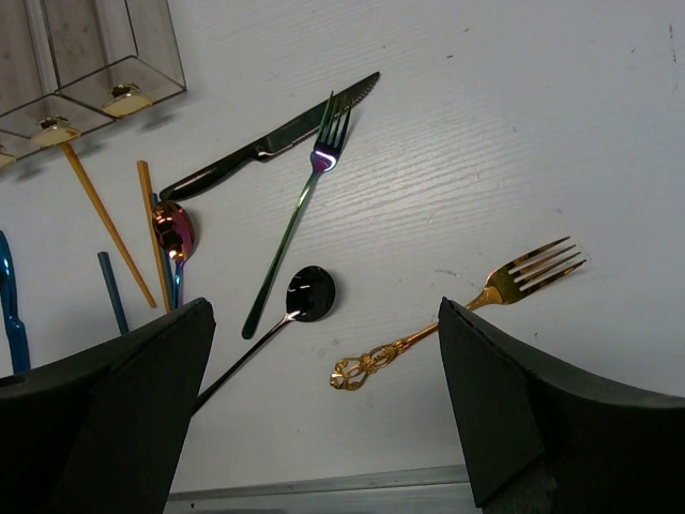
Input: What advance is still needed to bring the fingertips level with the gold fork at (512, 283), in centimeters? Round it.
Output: 10cm
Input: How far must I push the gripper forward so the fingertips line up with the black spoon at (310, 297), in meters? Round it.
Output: 0.10m
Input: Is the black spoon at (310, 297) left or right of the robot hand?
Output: Left
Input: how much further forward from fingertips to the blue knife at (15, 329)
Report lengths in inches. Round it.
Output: 5in
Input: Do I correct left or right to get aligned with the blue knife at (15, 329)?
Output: Left
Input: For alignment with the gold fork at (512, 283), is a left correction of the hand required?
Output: No
